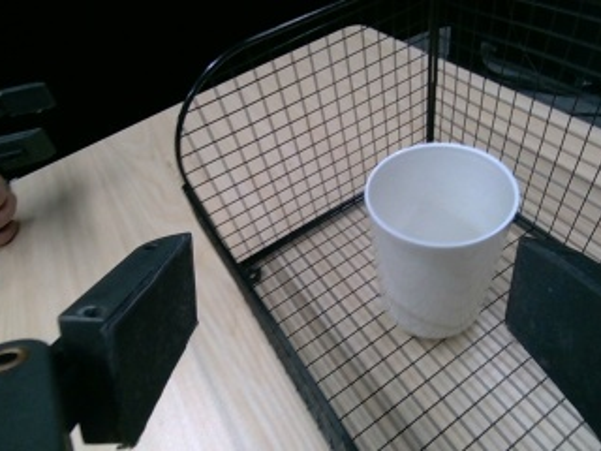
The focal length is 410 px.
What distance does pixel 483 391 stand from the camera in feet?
0.772

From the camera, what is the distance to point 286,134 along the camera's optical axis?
450 millimetres

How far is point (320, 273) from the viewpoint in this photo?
0.316 metres

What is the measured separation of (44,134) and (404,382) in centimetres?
32.9

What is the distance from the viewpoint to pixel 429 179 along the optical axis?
24.0 cm

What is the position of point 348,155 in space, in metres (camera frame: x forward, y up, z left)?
(0.404, 0.070, -0.048)

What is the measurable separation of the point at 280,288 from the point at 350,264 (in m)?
0.057

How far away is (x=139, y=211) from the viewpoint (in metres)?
0.409

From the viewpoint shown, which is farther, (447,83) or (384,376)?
(447,83)

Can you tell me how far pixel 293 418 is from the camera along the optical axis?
0.251 metres

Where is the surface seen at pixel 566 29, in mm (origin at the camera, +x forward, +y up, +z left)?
(1345, 664, -899)

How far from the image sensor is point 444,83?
453 millimetres

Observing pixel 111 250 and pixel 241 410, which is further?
pixel 111 250

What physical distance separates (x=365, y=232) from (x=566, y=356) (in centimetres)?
26.1

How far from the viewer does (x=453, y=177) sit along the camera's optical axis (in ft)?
0.766

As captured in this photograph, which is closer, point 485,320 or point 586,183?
point 485,320

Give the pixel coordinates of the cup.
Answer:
[440, 233]

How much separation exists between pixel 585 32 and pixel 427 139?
141.2cm
